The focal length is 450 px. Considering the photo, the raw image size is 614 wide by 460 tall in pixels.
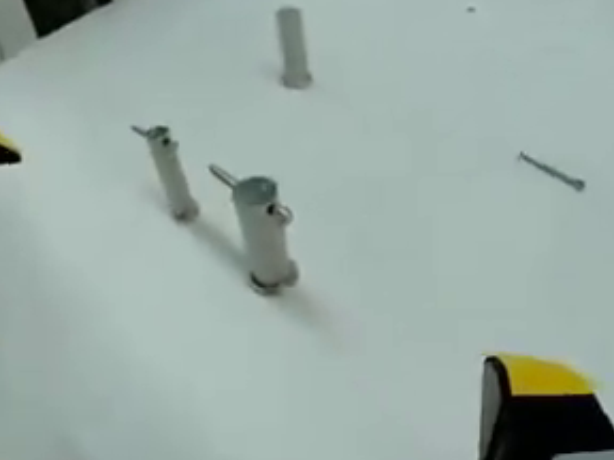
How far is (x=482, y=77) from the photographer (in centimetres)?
35.0

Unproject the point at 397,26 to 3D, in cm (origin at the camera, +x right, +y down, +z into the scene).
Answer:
(9.9, -19.9, 42.1)

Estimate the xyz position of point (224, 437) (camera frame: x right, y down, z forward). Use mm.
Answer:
(-31, 93, 184)

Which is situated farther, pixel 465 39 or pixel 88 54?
pixel 88 54

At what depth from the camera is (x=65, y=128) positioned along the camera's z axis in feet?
1.161

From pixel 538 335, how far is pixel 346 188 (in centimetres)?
14.5

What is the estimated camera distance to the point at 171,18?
496 millimetres

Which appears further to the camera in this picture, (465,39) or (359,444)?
(465,39)

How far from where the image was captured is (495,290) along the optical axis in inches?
8.77

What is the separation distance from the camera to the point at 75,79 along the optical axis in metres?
0.414

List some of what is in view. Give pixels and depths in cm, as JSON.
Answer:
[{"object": "loose cotter pin", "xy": [553, 171], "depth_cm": 27.3}]

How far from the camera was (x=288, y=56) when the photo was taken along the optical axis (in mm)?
339

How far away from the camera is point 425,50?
1.263 feet

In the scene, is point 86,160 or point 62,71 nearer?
point 86,160

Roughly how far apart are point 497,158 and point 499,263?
86mm

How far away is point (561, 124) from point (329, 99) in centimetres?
18.7

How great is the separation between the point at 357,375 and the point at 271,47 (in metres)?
0.326

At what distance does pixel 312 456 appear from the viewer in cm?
17.8
